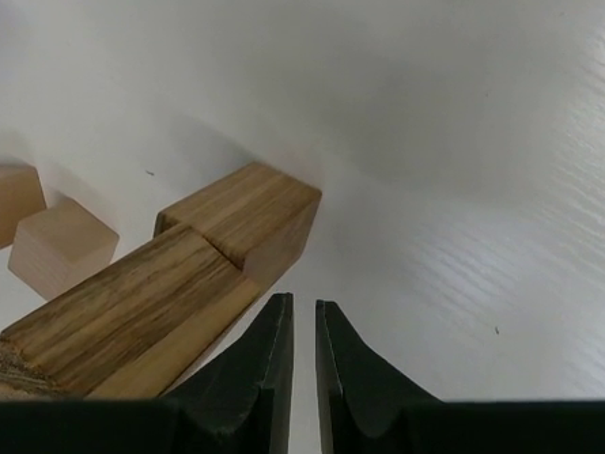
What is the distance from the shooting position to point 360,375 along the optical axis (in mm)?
86

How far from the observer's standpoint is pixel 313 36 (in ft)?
0.57

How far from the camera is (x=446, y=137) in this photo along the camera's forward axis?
16.9 centimetres

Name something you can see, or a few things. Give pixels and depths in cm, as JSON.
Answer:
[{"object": "tower", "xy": [158, 291], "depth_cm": 12.5}]

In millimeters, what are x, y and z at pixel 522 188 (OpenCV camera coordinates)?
(69, -12, 165)

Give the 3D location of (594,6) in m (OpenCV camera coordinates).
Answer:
(0.078, -0.059, 0.141)

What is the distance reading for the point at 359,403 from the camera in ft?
0.24

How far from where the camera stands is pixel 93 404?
0.111 feet

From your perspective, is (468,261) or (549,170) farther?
(468,261)

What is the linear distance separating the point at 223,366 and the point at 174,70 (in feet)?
0.46

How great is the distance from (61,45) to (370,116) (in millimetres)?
131

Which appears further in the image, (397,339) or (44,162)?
(44,162)

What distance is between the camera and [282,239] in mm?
171

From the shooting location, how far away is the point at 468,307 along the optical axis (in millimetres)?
187

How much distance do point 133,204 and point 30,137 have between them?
5.9 cm

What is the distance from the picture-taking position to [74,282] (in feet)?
0.75

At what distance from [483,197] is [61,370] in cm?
13.1

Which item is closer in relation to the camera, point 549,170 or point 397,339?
point 549,170
